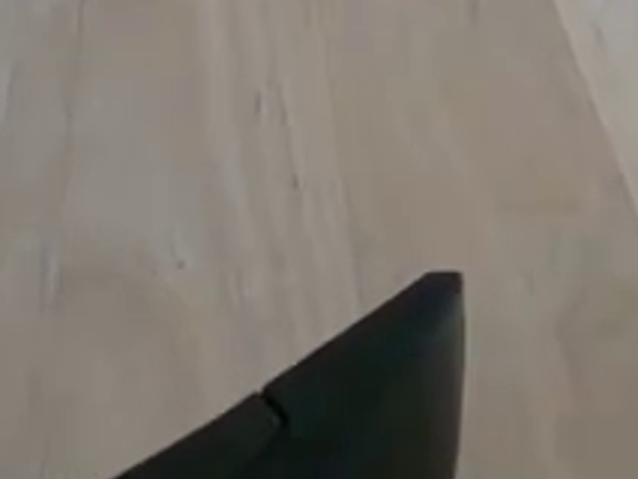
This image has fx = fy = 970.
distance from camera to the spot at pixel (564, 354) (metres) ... 0.144
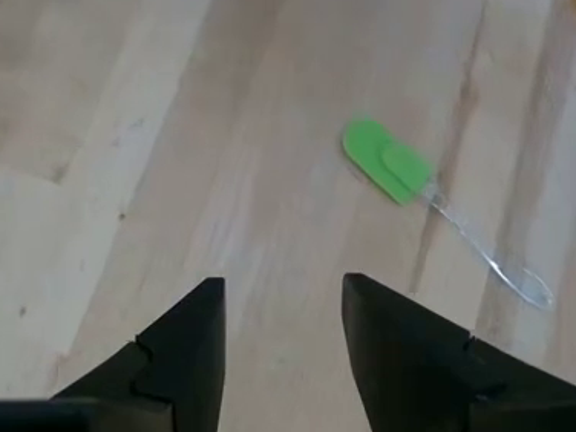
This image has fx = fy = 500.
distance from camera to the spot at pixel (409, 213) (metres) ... 0.337
